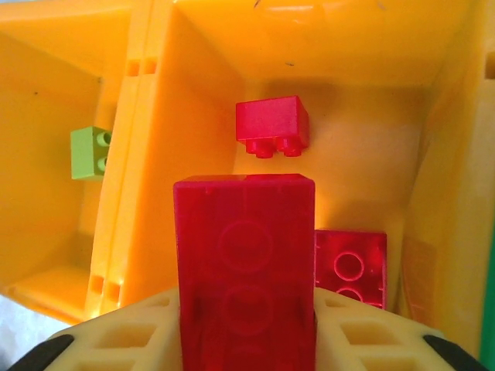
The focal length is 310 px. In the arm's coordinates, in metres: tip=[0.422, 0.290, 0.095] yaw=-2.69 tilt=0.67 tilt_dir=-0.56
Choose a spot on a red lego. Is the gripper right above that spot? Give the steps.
Red lego: pixel (244, 255)
Going straight down, the gripper lands at: (249, 303)
Error right in the image ≈ 0.007 m
Error up in the image ≈ 0.018 m
Image right, in the arm's axes = (cos(yaw), sin(yaw)) = (cos(-2.69), sin(-2.69)) = (-0.900, -0.436)
Image up, in the arm's axes = (-sin(yaw), cos(yaw)) = (0.436, -0.900)
Move = error right × image right + error up × image up = 0.007 × (-0.900, -0.436) + 0.018 × (0.436, -0.900) = (0.002, -0.019) m
New position = tip + move = (0.422, 0.290) + (0.002, -0.019) = (0.424, 0.271) m
Distance to move = √(0.002² + (-0.019)²) = 0.019 m
Lined up (within 0.02 m)? 0.019 < 0.02, so yes
